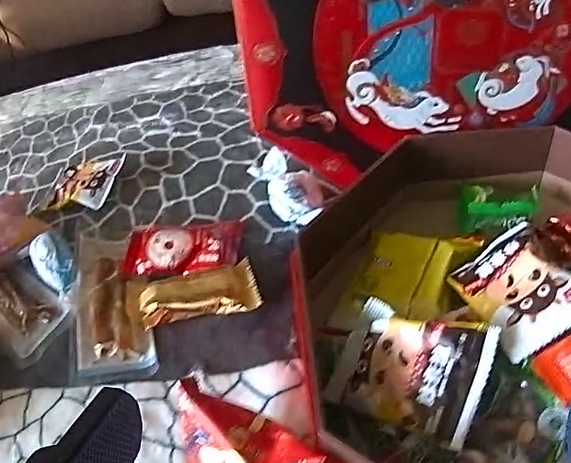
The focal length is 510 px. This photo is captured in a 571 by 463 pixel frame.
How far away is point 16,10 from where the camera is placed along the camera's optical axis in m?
0.92

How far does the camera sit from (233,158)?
412 millimetres

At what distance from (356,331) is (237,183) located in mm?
195

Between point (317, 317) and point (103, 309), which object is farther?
point (103, 309)

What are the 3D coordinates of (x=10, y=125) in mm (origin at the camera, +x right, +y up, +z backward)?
(-317, 121, -515)

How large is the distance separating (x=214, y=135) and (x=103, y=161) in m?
0.10

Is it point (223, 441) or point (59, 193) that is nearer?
point (223, 441)

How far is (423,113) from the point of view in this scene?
0.966ft

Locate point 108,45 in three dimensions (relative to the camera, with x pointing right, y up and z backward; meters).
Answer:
(-0.379, 0.388, -0.982)

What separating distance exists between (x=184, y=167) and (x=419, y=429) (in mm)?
290

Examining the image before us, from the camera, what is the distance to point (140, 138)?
1.483 feet

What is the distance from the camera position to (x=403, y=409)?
20.1 centimetres

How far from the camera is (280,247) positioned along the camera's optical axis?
0.34m

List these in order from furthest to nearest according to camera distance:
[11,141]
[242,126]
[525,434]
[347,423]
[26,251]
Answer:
[11,141] > [242,126] > [26,251] > [347,423] > [525,434]

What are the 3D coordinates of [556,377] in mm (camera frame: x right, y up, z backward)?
(106, -58, -176)

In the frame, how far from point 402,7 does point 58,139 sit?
368 mm

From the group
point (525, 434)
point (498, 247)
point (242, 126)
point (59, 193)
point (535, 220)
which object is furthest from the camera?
point (242, 126)

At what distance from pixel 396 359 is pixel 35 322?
0.24m

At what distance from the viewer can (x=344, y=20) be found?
25.3 centimetres

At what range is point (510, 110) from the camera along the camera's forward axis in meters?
0.29

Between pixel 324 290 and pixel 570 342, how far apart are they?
13.6 centimetres

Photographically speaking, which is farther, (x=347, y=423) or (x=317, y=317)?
(x=317, y=317)

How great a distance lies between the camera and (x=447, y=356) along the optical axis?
198 mm
